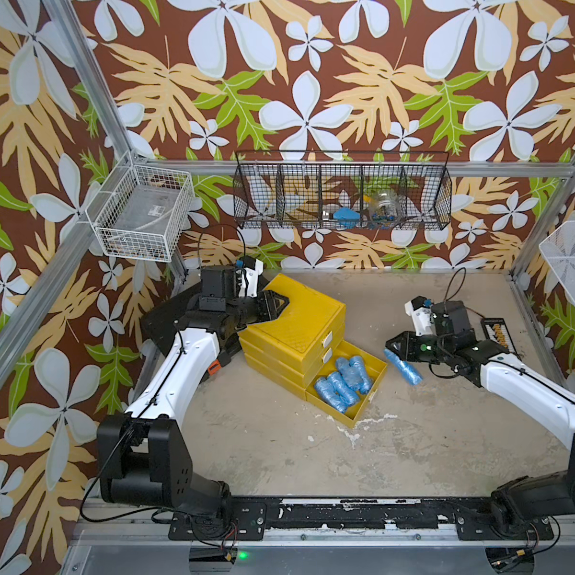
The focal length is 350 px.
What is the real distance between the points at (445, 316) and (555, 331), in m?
0.61
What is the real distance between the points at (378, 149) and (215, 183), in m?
0.47
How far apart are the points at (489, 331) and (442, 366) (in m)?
0.20
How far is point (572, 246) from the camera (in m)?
1.00
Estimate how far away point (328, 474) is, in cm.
82.1
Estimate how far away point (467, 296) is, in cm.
117.8
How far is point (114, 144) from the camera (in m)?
0.89
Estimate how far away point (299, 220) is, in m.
1.10
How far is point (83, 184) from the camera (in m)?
0.78
